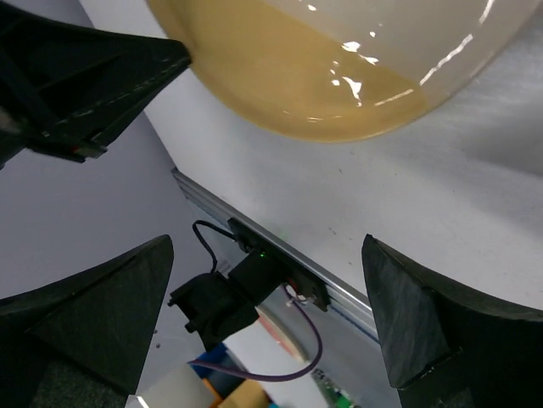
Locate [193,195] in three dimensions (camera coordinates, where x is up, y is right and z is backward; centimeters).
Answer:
(1.4, -16.3, -63.6)

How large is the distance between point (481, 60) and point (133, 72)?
17.1cm

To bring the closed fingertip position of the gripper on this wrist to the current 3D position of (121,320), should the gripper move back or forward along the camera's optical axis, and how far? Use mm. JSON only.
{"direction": "back", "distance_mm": 46}

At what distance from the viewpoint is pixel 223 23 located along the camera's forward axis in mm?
177

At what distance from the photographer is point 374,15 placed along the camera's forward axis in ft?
0.448

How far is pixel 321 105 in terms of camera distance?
159mm

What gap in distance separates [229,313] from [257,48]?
0.326 meters

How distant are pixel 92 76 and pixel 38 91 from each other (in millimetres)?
28

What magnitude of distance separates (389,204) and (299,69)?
101 mm

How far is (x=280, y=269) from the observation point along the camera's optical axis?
461 mm

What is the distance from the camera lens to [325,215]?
11.47 inches

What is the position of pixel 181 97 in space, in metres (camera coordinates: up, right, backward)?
(0.119, -0.110, -0.376)

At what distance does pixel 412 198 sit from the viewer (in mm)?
189

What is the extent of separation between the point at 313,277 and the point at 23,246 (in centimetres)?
46.6

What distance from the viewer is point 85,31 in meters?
0.183

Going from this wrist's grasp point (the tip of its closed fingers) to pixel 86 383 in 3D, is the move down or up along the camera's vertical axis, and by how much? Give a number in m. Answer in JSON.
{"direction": "down", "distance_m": 0.028}

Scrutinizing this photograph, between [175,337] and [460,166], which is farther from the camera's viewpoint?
[175,337]

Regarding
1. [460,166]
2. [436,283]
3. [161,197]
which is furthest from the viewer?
[161,197]

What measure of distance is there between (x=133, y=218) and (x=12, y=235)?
185mm

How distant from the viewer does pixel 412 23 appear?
12.8 cm

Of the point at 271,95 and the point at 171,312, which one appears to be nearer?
the point at 271,95

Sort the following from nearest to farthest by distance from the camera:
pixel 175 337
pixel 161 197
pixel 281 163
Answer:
pixel 281 163, pixel 175 337, pixel 161 197

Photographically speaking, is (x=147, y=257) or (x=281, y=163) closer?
(x=147, y=257)

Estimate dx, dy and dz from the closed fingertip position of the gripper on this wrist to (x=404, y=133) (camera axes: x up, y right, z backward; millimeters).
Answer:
(53, 67, -14)

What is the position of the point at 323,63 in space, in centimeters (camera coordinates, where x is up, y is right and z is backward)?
(6.5, 2.1, -15.5)

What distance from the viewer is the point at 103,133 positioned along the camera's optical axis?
0.663 ft

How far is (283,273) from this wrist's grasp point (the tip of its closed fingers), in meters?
0.325
